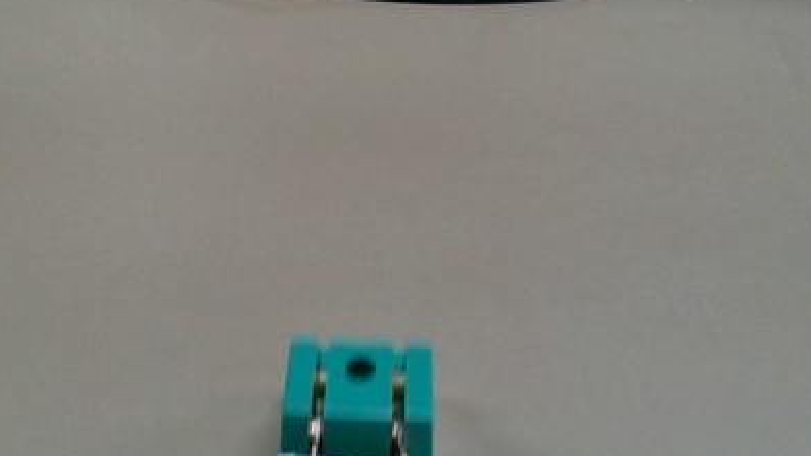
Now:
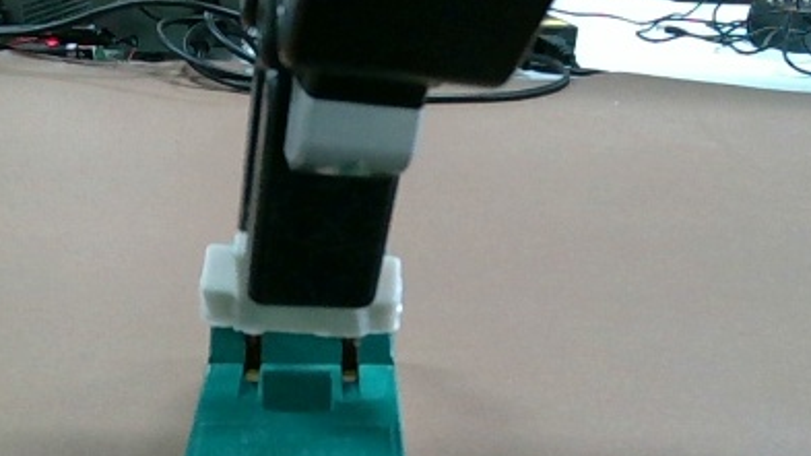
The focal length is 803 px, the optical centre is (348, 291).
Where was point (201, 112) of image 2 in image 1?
[252, 18]
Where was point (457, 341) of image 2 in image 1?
[493, 365]
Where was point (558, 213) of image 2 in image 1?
[606, 182]
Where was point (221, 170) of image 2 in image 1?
[276, 117]
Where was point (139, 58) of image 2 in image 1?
out of view
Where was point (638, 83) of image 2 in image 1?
out of view
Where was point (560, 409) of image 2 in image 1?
[579, 453]
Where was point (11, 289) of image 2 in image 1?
[92, 294]
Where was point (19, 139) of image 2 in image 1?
[77, 70]
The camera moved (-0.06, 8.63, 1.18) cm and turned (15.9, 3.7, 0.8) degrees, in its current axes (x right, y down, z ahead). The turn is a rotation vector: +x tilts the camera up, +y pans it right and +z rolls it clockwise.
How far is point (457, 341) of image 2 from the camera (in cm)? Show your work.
Match in image 1: (493, 365)
Lens distortion: small
With the camera's turn undone = (493, 365) rotated by (-15.9, -3.7, -0.8) degrees = (450, 598)
Parallax in y = 598 - 341 = 257 px
Pixels from centre = 598 - 291 = 307 px
Depth = (focal length · move down - pixels from centre · move ahead) / parallax = (803 · 8.63 - 307 · 1.18) / 257 = (6929.89 - 362.26) / 257 = 6567.63 / 257 = 25.6 cm
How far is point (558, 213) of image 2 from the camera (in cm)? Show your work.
Match in image 1: (606, 182)
Lens distortion: small
With the camera's turn undone = (606, 182) rotated by (-15.9, -3.7, -0.8) degrees = (550, 403)
Parallax in y = 403 - 213 = 190 px
Pixels from centre = 403 - 291 = 112 px
Depth = (focal length · move down - pixels from centre · move ahead) / parallax = (803 · 8.63 - 112 · 1.18) / 190 = (6929.89 - 132.16) / 190 = 6797.73 / 190 = 35.8 cm
